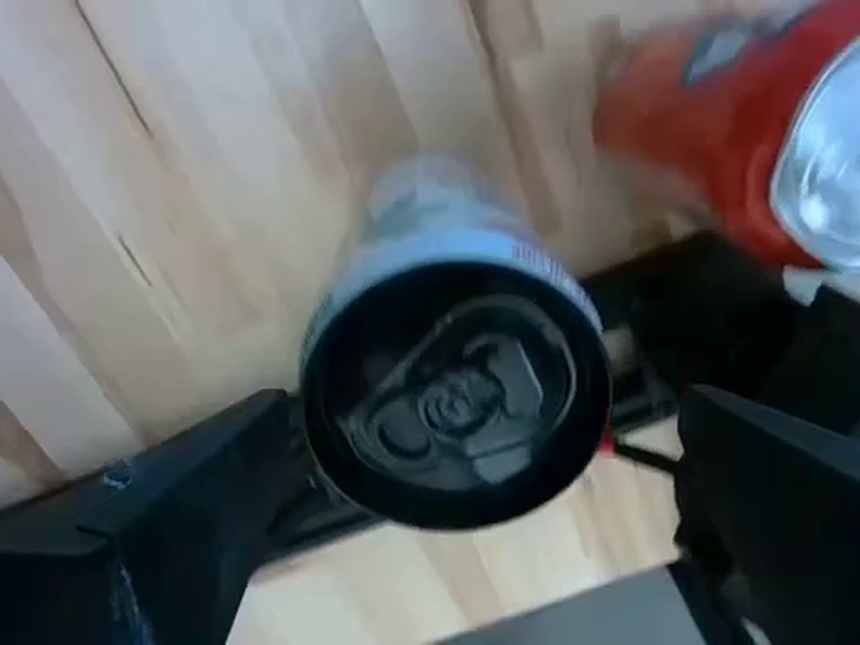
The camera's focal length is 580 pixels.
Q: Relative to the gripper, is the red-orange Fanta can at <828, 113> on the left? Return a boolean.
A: false
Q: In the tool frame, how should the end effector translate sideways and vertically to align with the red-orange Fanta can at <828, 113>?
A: 7 cm right, 5 cm up
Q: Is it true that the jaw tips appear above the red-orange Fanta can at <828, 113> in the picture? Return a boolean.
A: false
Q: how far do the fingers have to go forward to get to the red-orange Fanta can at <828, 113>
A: 3 cm
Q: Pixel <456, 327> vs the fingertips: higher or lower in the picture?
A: higher
